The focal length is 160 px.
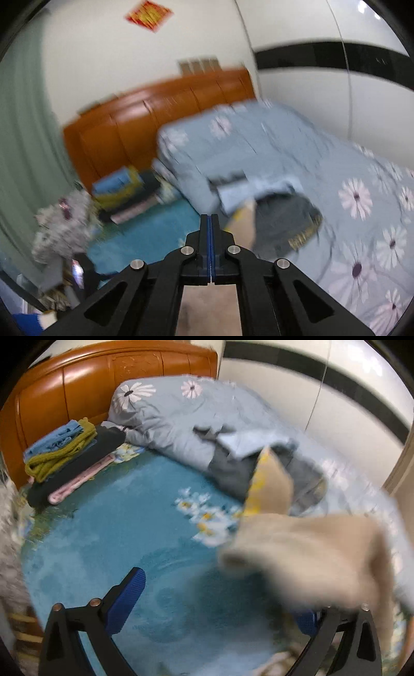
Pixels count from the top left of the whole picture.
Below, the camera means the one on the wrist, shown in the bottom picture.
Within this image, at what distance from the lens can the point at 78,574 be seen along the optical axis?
244mm

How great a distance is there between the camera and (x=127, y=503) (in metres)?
0.38

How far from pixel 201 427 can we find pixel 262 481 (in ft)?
1.07

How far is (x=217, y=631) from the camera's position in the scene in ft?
0.74

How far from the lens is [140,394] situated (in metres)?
0.52

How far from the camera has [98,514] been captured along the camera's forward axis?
0.35 meters

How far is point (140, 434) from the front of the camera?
563 mm

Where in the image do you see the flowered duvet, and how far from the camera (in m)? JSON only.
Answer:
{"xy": [168, 414], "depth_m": 0.579}

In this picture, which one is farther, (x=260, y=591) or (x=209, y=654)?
(x=260, y=591)

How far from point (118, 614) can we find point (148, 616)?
209mm

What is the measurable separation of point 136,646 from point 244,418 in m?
1.11

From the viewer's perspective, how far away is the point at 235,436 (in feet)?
1.56

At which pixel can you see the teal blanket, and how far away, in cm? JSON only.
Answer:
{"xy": [116, 526], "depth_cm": 33.5}

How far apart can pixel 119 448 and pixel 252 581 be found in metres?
0.70

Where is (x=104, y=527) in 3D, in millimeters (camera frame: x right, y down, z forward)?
(-255, 17, 327)

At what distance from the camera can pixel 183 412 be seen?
0.63m

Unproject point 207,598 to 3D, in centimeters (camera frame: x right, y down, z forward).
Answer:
(-0.3, 14.2, 26.4)

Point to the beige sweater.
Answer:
(310,546)

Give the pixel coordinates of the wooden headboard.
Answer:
(103,379)

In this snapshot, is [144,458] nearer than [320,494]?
No
